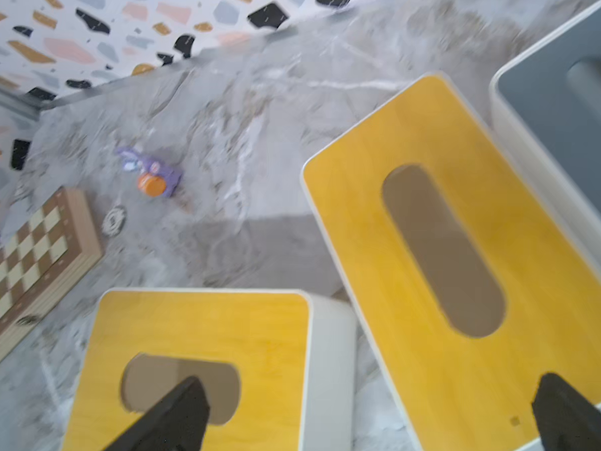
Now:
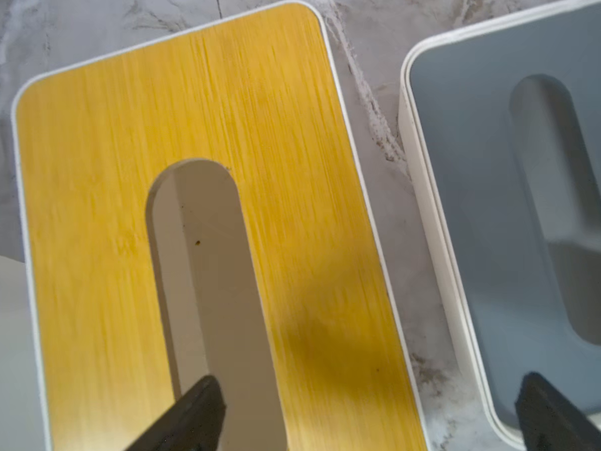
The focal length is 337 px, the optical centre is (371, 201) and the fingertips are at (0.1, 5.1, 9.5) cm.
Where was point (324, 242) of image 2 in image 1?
[484, 180]
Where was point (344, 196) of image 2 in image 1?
[487, 154]
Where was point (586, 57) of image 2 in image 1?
out of view
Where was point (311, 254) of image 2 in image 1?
[479, 188]
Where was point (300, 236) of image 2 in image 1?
[469, 182]
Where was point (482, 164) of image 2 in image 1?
[566, 120]
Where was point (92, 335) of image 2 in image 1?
[374, 271]
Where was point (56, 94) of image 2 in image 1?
[320, 163]
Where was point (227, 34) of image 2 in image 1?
[396, 102]
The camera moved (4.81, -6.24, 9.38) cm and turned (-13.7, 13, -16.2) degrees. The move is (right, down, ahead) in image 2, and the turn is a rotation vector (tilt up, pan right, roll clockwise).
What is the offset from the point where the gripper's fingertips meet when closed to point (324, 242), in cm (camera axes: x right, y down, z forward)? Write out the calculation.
In image 1: (484, 180)
Lens distortion: small
Without the rotation = (484, 180) rotated by (13.7, -13, 16.2) degrees = (419, 122)
Shift in y = 122 − 242 = -120 px
Pixels from centre = 122 − 201 = -79 px
Depth = (focal length × move down − pixels from centre × move ahead) / shift = (337 × (-6.24) − (-79) × 9.38) / (-120) = (-2102.88 − (-741.02)) / (-120) = -1361.86 / (-120) = 11.3 cm
Right of the camera = (x − centre x) × depth / focal length = (324 − 371) × 11.3 / 337 = -1.6 cm
Down from the camera = (y − centre y) × depth / focal length = (242 − 201) × 11.3 / 337 = 1.4 cm
From the fingertips = (right, down, depth) − fingertips = (-1.6, 1.4, 11.3) − (0.1, 5.1, 9.5) = (-1.7, -3.7, 1.8) cm
Between the fingers? no
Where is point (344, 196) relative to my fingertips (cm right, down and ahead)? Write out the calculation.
In image 1: (487, 154)
Lens distortion: small
Without the rotation = (487, 154) rotated by (13.7, -13, 16.2) degrees = (430, 98)
Shift in y = 98 − 196 = -98 px
Pixels from centre = 98 − 201 = -103 px
Depth = (focal length × move down − pixels from centre × move ahead) / shift = (337 × (-6.24) − (-103) × 9.38) / (-98) = (-2102.88 − (-966.14)) / (-98) = -1136.74 / (-98) = 11.6 cm
Right of the camera = (x − centre x) × depth / focal length = (344 − 371) × 11.6 / 337 = -0.9 cm
Down from the camera = (y − centre y) × depth / focal length = (196 − 201) × 11.6 / 337 = -0.2 cm
From the fingertips = (right, down, depth) − fingertips = (-0.9, -0.2, 11.6) − (0.1, 5.1, 9.5) = (-1.0, -5.3, 2.1) cm
Between the fingers? no
